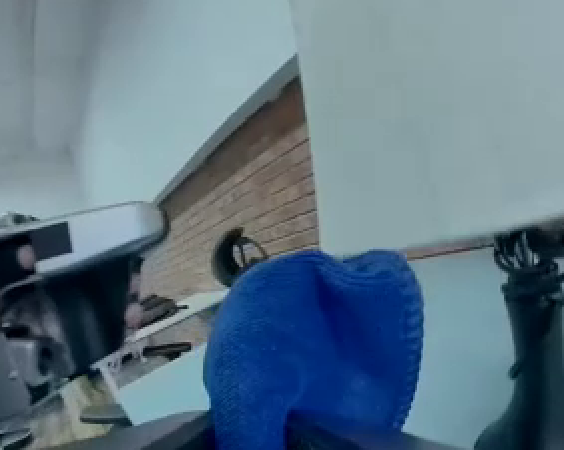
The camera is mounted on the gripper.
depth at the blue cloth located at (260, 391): 8.7 centimeters
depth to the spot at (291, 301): 9.8 centimeters
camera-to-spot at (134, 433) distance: 6.9 centimeters
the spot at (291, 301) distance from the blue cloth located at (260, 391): 3.2 centimeters
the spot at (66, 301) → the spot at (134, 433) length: 13.2 centimeters
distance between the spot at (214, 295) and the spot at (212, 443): 170.8 centimeters
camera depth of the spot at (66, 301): 16.0 centimeters
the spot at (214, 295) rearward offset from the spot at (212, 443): 163.0 centimeters
